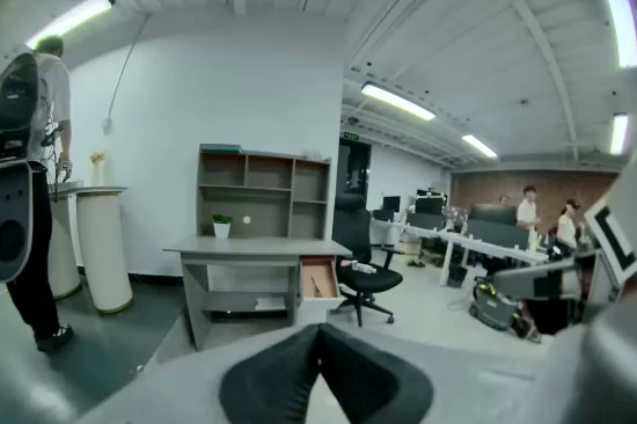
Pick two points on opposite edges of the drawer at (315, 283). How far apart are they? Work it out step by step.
Actual size ≈ 20.1 cm
Edges: (300, 283), (336, 283)
Apparent size = 336 - 300 = 36 px
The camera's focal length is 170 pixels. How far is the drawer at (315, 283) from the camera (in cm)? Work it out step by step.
Depth = focal length × actual size / apparent size = 170 × 20.1 / 36 = 94.9 cm
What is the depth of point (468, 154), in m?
3.331
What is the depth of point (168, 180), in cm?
103.6
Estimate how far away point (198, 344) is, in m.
0.921
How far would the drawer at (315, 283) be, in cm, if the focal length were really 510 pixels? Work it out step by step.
Depth = focal length × actual size / apparent size = 510 × 20.1 / 36 = 284.8 cm
